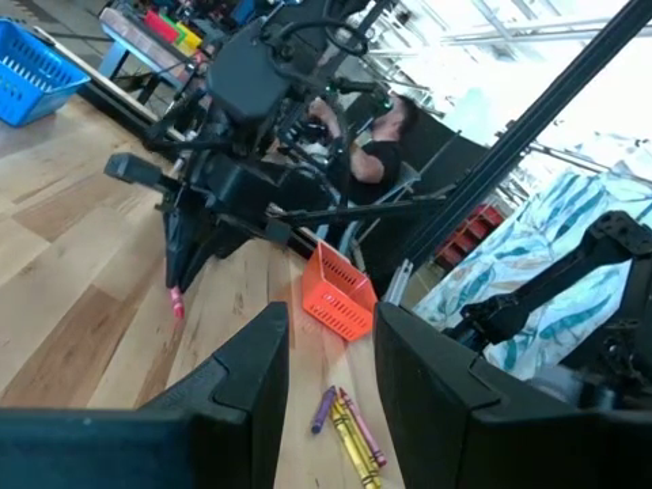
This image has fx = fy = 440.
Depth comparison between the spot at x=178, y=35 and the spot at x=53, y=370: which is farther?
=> It would be the spot at x=178, y=35.
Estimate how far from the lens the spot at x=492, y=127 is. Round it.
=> Depth: 4.0 m.
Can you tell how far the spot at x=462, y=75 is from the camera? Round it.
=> 4.1 m or so.
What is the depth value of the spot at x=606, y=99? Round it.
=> The depth is 3.4 m.
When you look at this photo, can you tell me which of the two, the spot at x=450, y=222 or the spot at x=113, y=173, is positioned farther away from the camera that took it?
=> The farther one is the spot at x=450, y=222.
